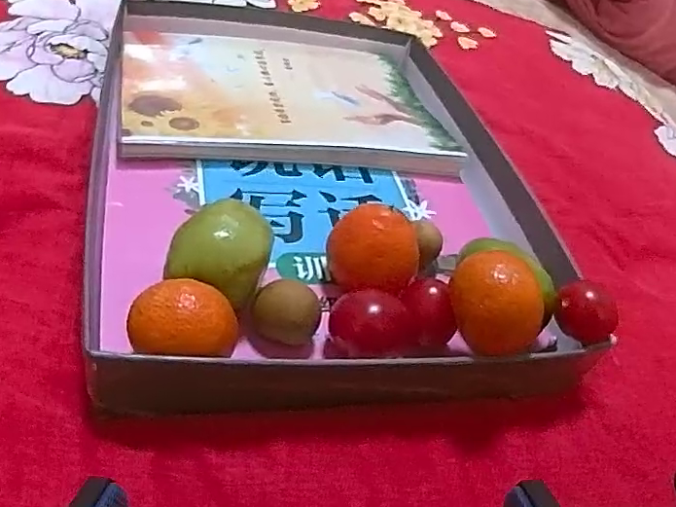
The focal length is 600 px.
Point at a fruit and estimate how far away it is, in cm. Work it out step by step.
Location: (374, 283)
Edge pixels: (328, 245), (419, 250)
Apparent span = √((419 - 328)² + (250 - 245)²) = 91 px
Real span ≈ 3.9 cm
Distance from the camera = focal length × real span / apparent span = 600 × 3.9 / 91 = 25.7 cm
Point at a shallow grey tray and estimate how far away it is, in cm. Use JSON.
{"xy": [334, 389], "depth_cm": 22.2}
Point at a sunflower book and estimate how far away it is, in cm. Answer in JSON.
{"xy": [273, 98], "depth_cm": 34.7}
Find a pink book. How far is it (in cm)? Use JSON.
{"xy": [139, 228], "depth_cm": 26.3}
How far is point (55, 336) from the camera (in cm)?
22.0
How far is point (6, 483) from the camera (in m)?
0.178
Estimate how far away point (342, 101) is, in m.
0.367
